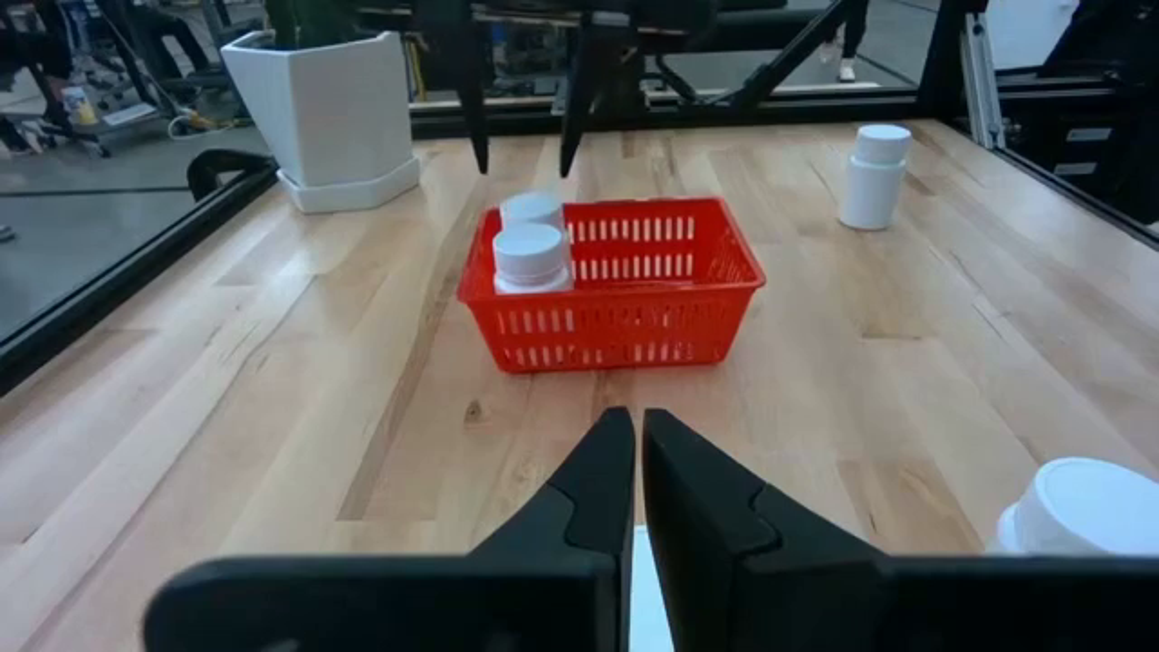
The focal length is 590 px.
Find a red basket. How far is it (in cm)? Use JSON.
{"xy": [665, 270], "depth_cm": 39.2}
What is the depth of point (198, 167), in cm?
57.3
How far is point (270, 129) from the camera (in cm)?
50.5
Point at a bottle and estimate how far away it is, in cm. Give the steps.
Position in the image: (882, 138)
Edges: (865, 228), (884, 125)
Size in the image = √((884 − 865)² + (228 − 125)²) = 105 px
Physical size ≈ 7.7 cm
Depth = focal length × physical size ÷ size in the image = 590 × 7.7 ÷ 105 = 43.3 cm
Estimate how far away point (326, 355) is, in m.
0.359
